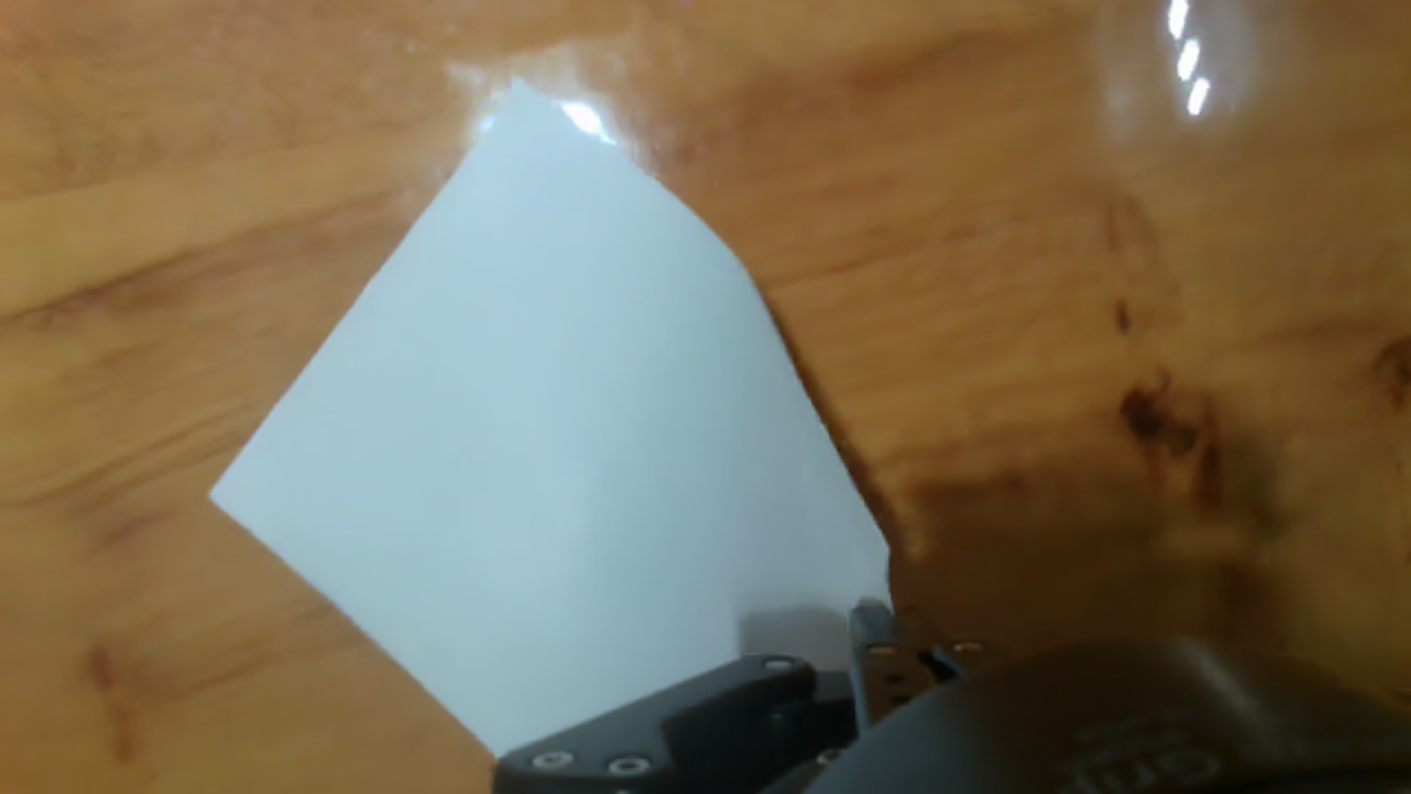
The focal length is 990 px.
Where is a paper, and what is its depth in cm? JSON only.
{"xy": [541, 475], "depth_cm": 38.5}
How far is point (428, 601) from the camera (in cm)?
39.3
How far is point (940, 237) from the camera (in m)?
0.401
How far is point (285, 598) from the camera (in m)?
0.411
